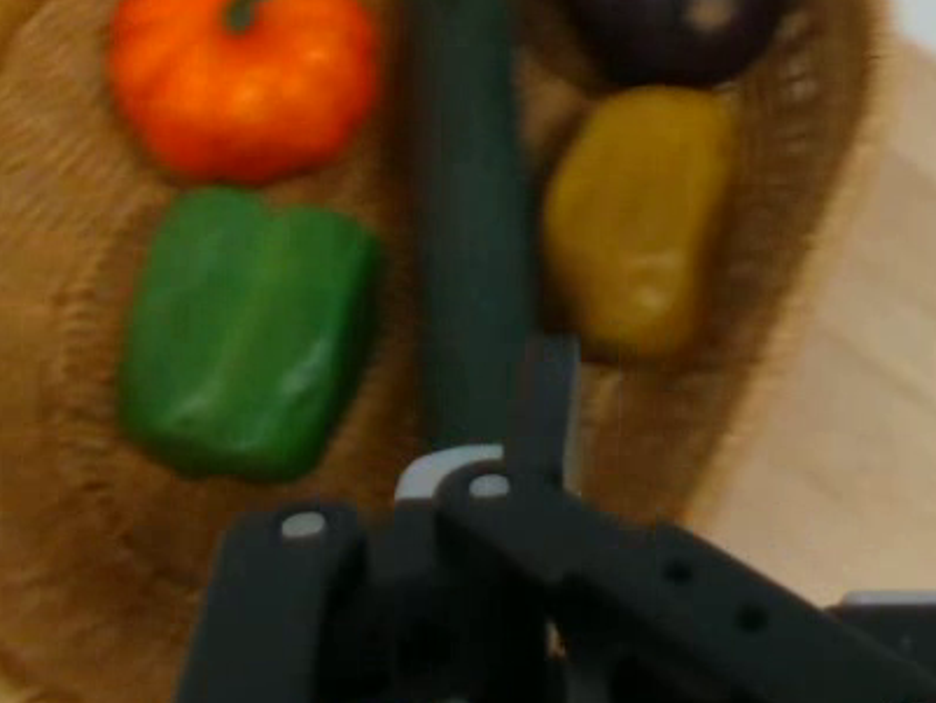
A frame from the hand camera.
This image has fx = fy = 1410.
For the green pepper at (253, 311), is its width over 5 cm? Write 1 for yes and 0 for no.
1
How far does the green pepper at (253, 311) lie from the point of view of this shot in cm? Use a full sentence.
The distance from the camera to the green pepper at (253, 311) is 39.3 cm.
